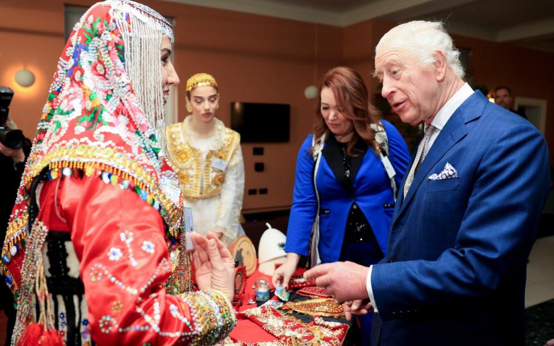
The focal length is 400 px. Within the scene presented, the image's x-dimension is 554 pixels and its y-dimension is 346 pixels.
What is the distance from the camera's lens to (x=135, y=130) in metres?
0.97

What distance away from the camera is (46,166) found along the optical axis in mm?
886

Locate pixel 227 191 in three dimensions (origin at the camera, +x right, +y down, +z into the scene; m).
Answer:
(-0.39, 0.15, 3.17)

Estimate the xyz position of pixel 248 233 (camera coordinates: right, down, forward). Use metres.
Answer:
(-0.23, 0.49, 3.22)

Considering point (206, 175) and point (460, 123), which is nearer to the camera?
point (460, 123)

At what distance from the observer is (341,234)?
6.77ft

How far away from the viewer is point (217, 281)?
1.19 meters

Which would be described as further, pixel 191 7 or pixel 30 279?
pixel 191 7

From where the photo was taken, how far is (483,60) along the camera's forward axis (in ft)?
25.2

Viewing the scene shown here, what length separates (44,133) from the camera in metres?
1.06

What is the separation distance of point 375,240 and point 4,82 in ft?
16.1

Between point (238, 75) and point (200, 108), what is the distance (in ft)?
10.5

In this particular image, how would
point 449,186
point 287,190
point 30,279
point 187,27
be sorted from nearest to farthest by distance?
point 30,279
point 449,186
point 187,27
point 287,190

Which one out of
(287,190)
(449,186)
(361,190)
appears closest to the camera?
(449,186)

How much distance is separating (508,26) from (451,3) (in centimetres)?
295

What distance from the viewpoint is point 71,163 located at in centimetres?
85

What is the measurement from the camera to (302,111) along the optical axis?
684 centimetres

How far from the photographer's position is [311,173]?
7.22 ft

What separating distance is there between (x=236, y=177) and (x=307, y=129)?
3885 mm

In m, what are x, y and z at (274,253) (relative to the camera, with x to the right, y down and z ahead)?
(-0.01, 0.43, 2.11)

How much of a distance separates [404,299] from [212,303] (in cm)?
50

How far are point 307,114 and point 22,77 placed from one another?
4.17 m
